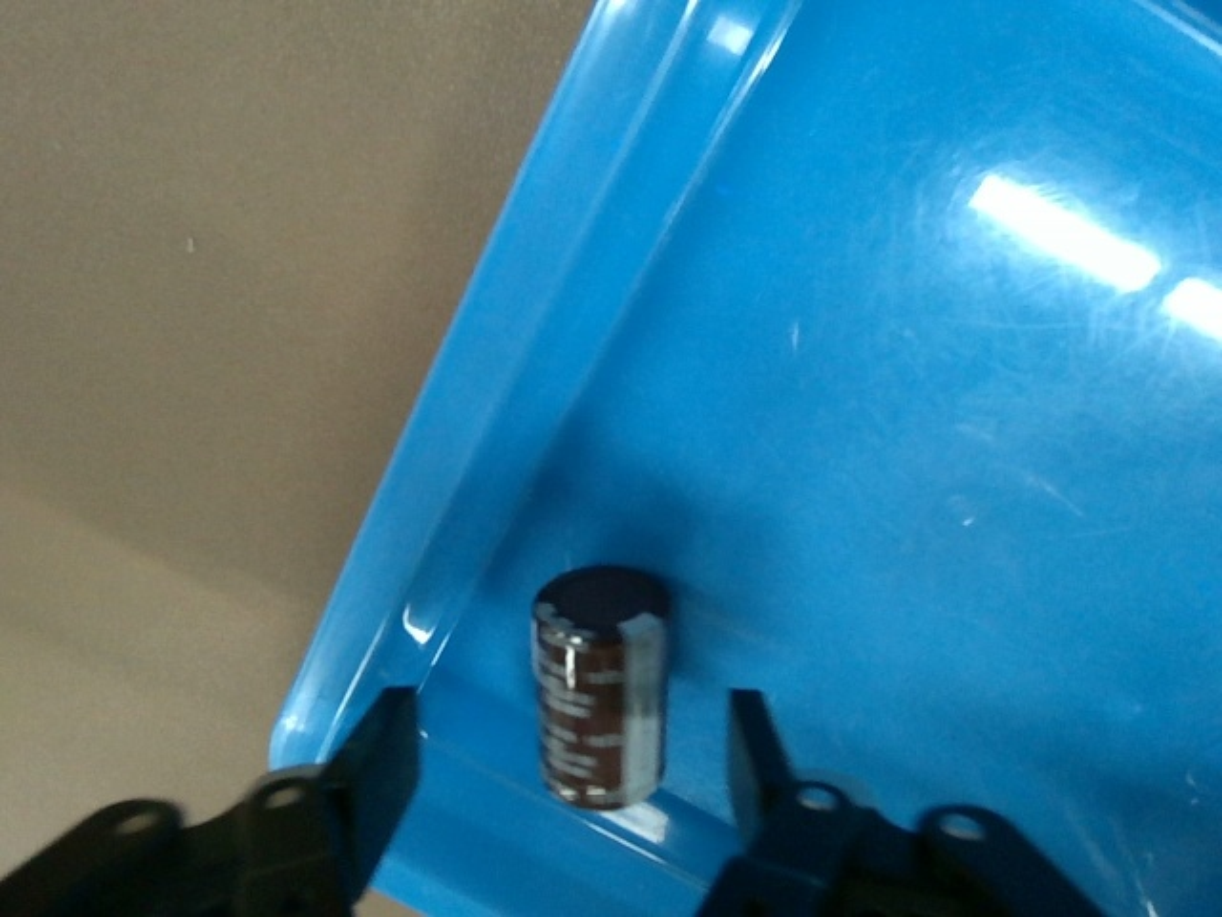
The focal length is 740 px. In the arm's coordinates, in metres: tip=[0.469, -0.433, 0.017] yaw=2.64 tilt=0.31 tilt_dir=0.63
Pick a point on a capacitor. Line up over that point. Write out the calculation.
Capacitor: pixel (600, 688)
Where the gripper would land: (570, 746)
Gap right in the picture ≈ 0.009 m
Gap up in the picture ≈ 0.025 m
Picture right, in the arm's axes = (cos(yaw), sin(yaw)) = (cos(2.64), sin(2.64)) = (-0.877, 0.481)
Picture up, in the arm's axes = (-sin(yaw), cos(yaw)) = (-0.481, -0.877)
Move = gap right · picture right + gap up · picture up = 0.009 · (-0.877, 0.481) + 0.025 · (-0.481, -0.877) = (-0.020, -0.018) m
Target = tip + move = (0.469, -0.433) + (-0.020, -0.018) = (0.449, -0.451) m
Length of the move = √((-0.020)² + (-0.018)²) = 0.027 m
Lined up already (within 0.02 m)? 0.027 ≥ 0.02, so no
